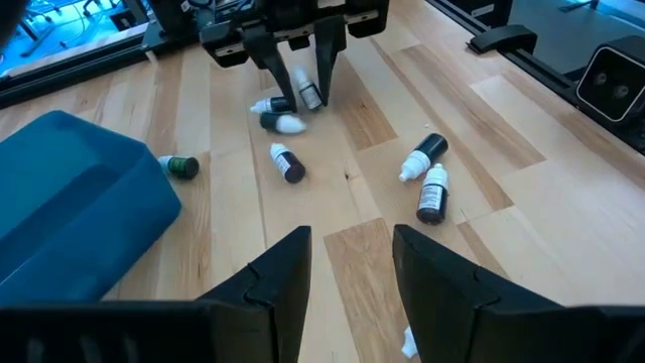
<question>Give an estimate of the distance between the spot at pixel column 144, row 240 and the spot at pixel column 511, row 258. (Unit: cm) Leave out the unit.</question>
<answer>27.0</answer>
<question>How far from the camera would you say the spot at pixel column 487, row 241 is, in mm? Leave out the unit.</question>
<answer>211</answer>
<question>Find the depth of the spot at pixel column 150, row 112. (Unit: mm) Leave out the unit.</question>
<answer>420</answer>
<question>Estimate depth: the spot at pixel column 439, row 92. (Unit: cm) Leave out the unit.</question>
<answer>31.9</answer>
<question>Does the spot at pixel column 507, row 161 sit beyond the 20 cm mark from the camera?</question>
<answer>yes</answer>
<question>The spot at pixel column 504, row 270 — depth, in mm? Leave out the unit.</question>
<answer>197</answer>
